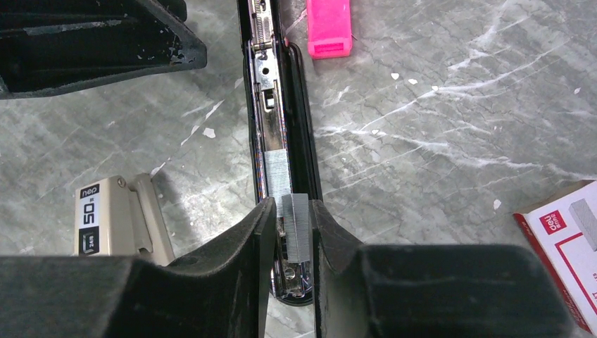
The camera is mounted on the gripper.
> Depth of the spot at [484, 29] from the viewer?
Roughly 0.175 m.
> Is the spot at [239, 77] less than 0.27 m out from the lens? Return a boolean.
True
> How far away does the spot at [196, 26] sit from the point where this was shot?
Roughly 0.204 m.
> How far from the camera would you say the spot at [362, 240] is?
Roughly 0.181 m.
